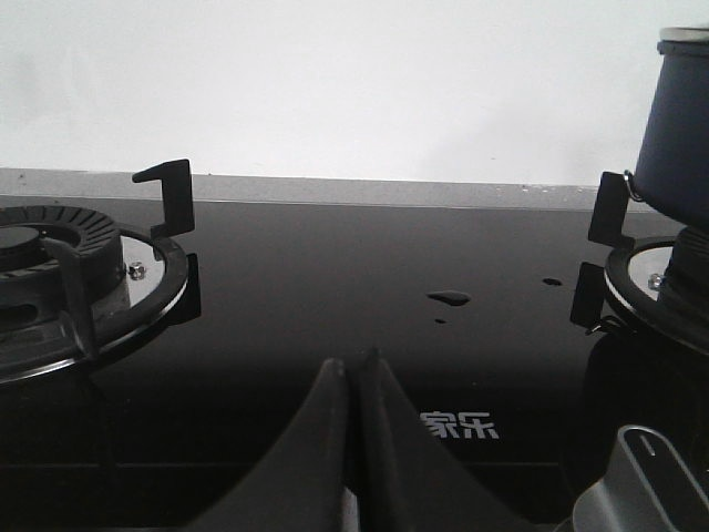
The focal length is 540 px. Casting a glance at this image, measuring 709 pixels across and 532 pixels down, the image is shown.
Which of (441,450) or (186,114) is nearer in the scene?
(441,450)

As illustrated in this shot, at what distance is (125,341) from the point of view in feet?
0.887

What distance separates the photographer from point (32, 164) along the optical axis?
52.8 centimetres

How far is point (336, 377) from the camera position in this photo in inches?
3.97

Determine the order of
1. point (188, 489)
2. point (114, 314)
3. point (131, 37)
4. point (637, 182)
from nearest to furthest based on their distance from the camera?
point (188, 489), point (114, 314), point (637, 182), point (131, 37)

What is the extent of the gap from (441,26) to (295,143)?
176 millimetres

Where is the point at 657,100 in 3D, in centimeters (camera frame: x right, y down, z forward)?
(16.2, -7.6, 29.5)

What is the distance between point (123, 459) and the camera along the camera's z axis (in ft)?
0.663

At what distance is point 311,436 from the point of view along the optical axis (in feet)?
0.256

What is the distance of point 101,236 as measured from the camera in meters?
0.302

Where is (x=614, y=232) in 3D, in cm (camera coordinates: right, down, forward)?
(17.6, -0.6, 37.2)

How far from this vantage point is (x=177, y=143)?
1.734 ft

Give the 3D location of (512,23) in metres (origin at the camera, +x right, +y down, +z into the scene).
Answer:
(0.147, -0.203, 0.511)

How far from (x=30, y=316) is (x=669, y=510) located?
0.911 ft

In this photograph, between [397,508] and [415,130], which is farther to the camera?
[415,130]

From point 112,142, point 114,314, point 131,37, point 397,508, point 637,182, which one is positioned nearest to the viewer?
point 397,508

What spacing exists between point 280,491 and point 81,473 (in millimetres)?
167

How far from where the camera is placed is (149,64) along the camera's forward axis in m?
0.499

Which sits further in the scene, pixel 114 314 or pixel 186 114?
pixel 186 114

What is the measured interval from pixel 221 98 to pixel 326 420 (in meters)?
0.477

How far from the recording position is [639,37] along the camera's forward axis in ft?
1.719

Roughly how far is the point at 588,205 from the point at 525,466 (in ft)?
1.186

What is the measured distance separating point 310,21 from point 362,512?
1.570 feet
